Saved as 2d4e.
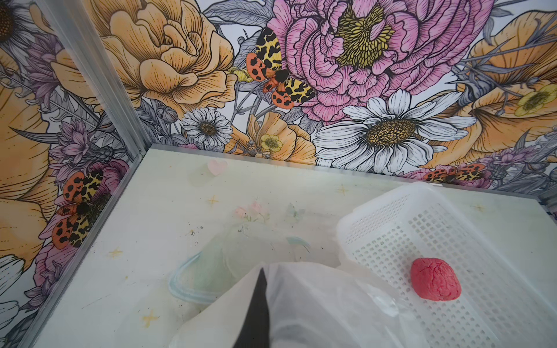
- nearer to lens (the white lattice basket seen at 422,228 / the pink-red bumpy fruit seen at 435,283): The pink-red bumpy fruit.
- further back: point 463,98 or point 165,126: Point 165,126.
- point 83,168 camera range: 0.396 m.
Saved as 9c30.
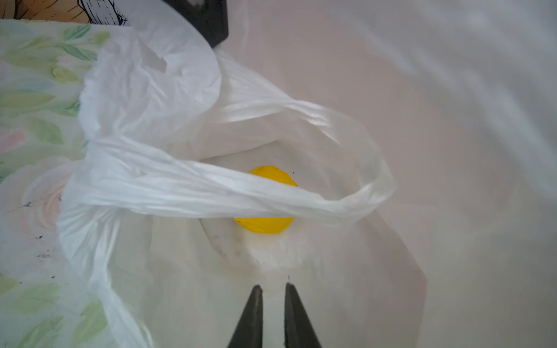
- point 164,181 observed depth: 0.068 m.
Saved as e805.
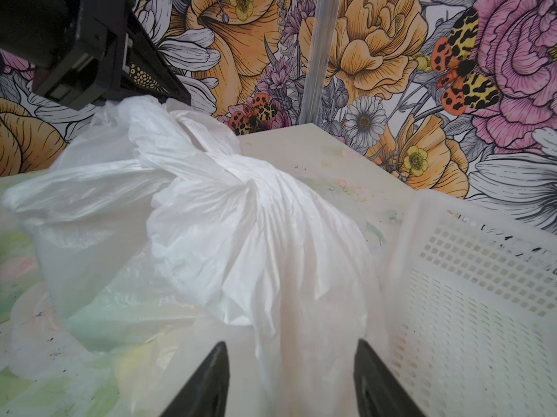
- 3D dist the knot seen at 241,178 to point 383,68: 0.560 m.
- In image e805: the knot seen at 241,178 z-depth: 0.140 m.
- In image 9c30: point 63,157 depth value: 0.214 m.
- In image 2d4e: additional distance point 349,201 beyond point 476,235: 0.141 m.
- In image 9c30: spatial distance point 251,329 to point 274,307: 0.159 m.
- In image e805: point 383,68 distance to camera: 0.543 m.
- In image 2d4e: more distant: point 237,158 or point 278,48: Point 237,158.
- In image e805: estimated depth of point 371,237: 0.389 m.
